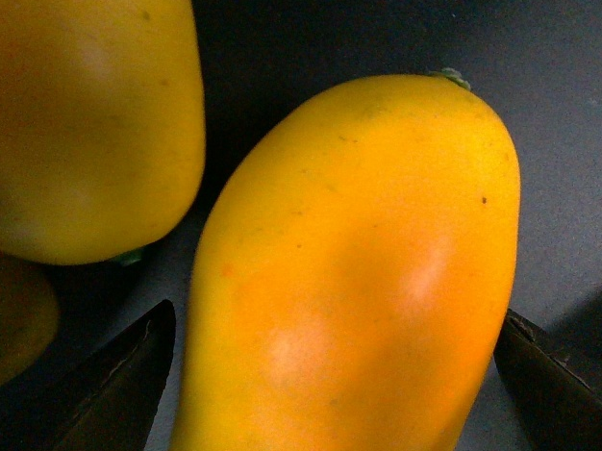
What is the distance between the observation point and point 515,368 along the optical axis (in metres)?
0.087

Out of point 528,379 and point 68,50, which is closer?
point 68,50

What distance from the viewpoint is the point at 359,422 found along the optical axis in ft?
0.197

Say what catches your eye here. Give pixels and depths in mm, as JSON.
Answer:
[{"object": "mango", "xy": [358, 275], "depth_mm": 59}]

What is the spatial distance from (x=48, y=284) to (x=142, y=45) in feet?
0.214

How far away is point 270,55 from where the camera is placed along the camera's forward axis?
10.5cm

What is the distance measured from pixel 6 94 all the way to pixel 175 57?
0.084ft

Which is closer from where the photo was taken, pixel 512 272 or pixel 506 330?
pixel 512 272

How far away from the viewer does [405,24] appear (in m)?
0.104

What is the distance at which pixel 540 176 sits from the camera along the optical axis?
0.108 metres

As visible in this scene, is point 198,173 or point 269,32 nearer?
point 198,173

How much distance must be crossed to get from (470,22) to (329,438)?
0.354 ft

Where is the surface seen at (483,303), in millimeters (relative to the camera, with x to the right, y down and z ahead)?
(31, 13, 65)

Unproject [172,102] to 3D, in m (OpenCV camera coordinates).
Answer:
(-0.022, -0.021, 0.066)

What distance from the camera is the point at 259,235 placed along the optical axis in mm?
62

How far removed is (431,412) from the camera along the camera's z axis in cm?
6.3

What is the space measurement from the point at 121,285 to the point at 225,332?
0.064 metres

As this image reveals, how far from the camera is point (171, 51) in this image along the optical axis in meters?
0.065
